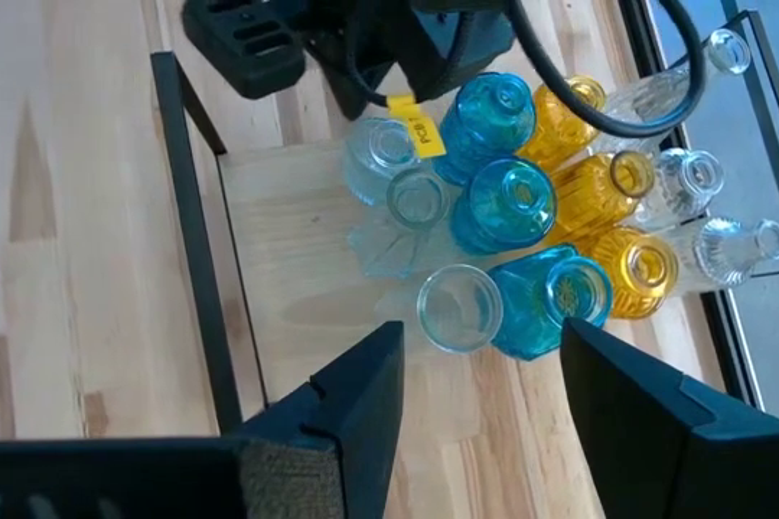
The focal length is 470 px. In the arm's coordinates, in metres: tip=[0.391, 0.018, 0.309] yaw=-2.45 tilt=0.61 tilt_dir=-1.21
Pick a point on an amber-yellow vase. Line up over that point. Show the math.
Amber-yellow vase: at (635, 257)
Where the gripper would land: (373, 354)
Error right in the image ~ 0.172 m
Error up in the image ~ 0.067 m
Image right, in the arm's axes = (cos(yaw), sin(yaw)) = (cos(-2.45), sin(-2.45)) = (-0.770, -0.638)
Image up, in the arm's axes = (-sin(yaw), cos(yaw)) = (0.638, -0.770)
Move = error right * image right + error up * image up = 0.172 * (-0.770, -0.638) + 0.067 * (0.638, -0.770) = (-0.090, -0.161) m
Target = tip + move = (0.391, 0.018) + (-0.090, -0.161) = (0.301, -0.143) m
Length of the move = sqrt((-0.090)**2 + (-0.161)**2) = 0.184 m
Lined up already (within 0.02 m)? 0.184 >= 0.02, so no
